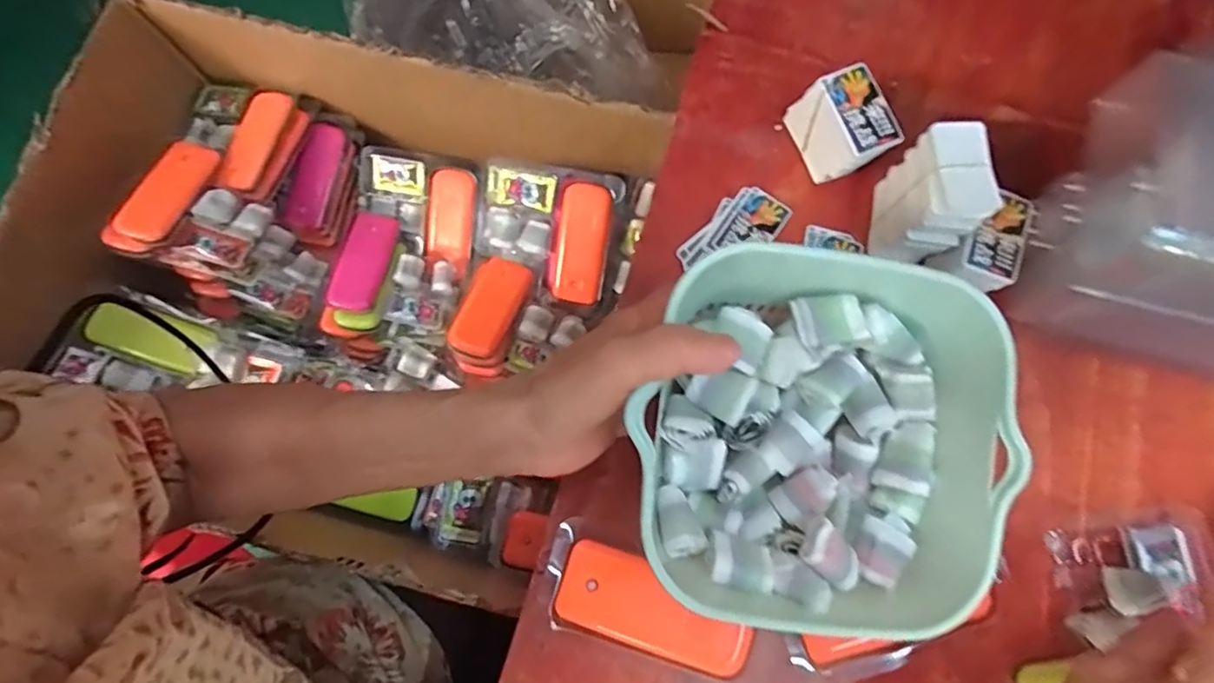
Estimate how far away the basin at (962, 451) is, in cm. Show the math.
Endpoints: (626, 433), (1022, 433)
Real size ≈ 18.2 cm
Apparent size = 1022 − 626 = 396 px
Focal length ≈ 610 px
Depth = focal length × real size / apparent size = 610 × 18.2 / 396 = 28.0 cm
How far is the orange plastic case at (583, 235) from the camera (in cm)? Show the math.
Endpoints: (589, 181), (568, 303)
Real size ≈ 11.3 cm
Apparent size = √((589 − 568)² + (303 − 181)²) = 124 px
Depth = focal length × real size / apparent size = 610 × 11.3 / 124 = 55.6 cm
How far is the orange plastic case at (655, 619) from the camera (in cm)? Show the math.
Endpoints: (561, 574), (751, 645)
Real size ≈ 11.1 cm
Apparent size = √((751 − 561)² + (645 − 574)²) = 203 px
Depth = focal length × real size / apparent size = 610 × 11.1 / 203 = 33.4 cm
